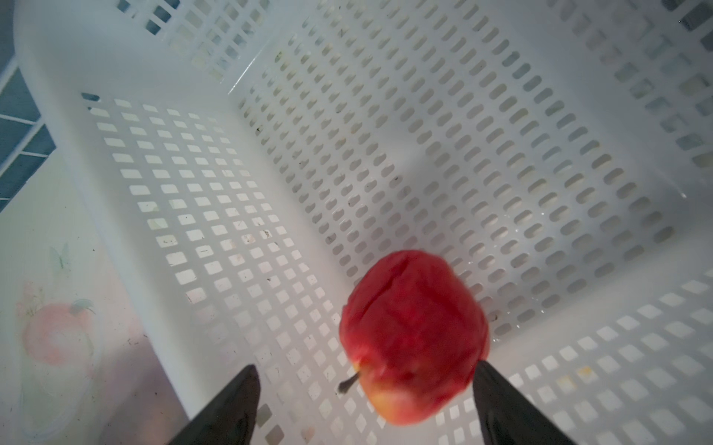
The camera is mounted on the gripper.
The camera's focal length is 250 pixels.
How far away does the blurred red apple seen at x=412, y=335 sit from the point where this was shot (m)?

approximately 0.121 meters

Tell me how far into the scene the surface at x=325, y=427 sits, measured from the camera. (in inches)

approximately 5.2 inches

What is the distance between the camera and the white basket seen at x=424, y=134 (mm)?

approximately 170 millimeters

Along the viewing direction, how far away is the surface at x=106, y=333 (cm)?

approximately 29.3 centimeters

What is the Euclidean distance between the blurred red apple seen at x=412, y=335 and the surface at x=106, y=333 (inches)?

approximately 14.6 inches

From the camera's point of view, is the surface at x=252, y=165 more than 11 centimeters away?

yes

